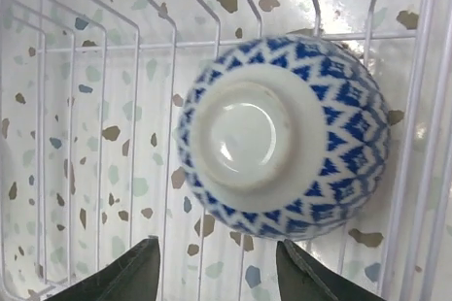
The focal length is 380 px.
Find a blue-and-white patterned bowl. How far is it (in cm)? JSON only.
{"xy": [284, 128], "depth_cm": 14.9}
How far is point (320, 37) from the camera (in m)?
0.228
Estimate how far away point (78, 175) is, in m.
0.331
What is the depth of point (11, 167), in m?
0.372
